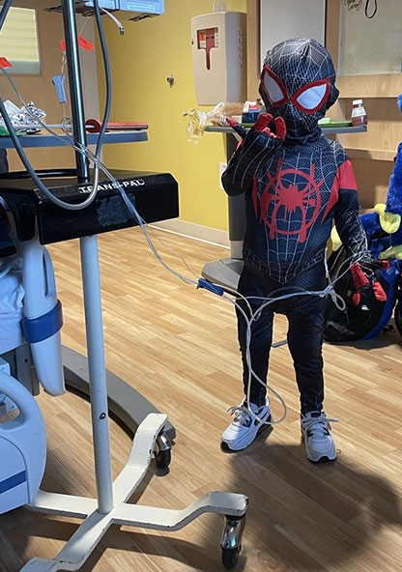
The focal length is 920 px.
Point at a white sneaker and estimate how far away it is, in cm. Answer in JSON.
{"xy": [318, 437], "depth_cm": 209.0}
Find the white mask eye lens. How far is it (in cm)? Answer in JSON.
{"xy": [273, 89], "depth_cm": 192.0}
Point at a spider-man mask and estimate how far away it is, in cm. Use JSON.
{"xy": [299, 86], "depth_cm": 189.8}
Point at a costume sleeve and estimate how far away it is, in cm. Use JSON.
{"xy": [349, 213], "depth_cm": 198.6}
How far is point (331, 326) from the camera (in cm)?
276.3
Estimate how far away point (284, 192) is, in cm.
193.9
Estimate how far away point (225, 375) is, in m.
2.532
